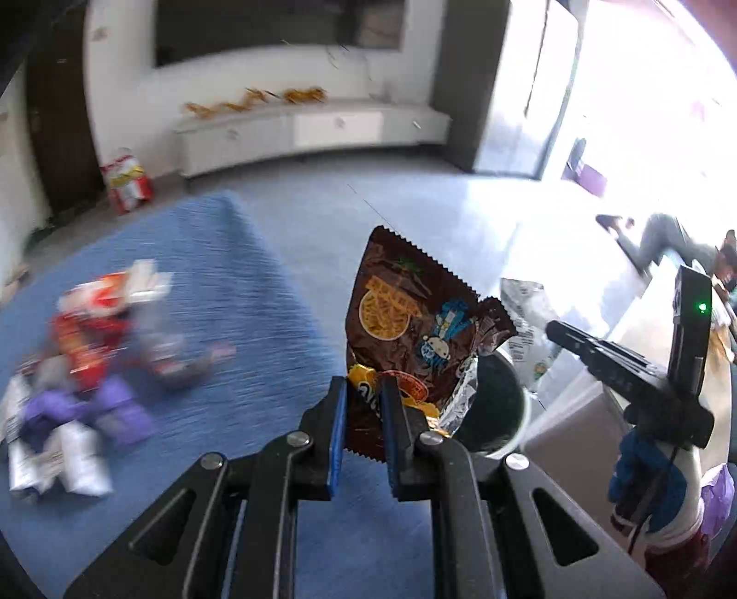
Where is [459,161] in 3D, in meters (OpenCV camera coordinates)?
(0.695, -1.088, 1.776)

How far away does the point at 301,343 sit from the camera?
0.713 feet

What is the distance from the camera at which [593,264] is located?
125.0 cm

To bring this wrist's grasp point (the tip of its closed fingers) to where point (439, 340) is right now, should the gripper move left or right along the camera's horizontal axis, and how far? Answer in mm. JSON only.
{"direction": "right", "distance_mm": 33}

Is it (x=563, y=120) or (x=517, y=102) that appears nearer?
(x=517, y=102)

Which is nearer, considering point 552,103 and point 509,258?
point 509,258

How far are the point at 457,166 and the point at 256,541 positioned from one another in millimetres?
2203

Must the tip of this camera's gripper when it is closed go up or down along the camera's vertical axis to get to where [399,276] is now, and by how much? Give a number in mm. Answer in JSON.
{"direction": "up", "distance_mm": 49}

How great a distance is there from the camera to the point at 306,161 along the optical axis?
1.628 metres

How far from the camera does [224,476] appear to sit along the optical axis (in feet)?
0.191

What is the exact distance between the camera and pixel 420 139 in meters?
1.709

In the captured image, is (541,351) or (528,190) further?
(528,190)

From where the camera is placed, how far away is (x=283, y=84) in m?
1.253

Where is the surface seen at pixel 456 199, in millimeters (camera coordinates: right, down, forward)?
(517, -618, 1439)

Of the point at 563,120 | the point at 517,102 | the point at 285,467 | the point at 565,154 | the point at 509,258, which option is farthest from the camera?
the point at 565,154

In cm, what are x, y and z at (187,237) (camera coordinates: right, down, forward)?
(-21.8, -8.9, 29.2)

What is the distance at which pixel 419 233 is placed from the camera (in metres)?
1.160

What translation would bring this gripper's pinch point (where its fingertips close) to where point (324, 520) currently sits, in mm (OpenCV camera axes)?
(-24, 96, 8)

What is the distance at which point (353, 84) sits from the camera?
56.91 inches

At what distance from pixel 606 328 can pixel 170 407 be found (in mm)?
1442

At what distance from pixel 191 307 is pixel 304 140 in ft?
5.075

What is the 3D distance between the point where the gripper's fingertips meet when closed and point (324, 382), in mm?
76

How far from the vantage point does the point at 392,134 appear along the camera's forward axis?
160.5 cm

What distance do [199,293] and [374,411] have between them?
8.39 inches

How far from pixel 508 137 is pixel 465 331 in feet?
7.100

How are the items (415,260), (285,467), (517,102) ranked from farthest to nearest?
1. (517,102)
2. (415,260)
3. (285,467)

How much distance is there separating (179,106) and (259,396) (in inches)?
70.43
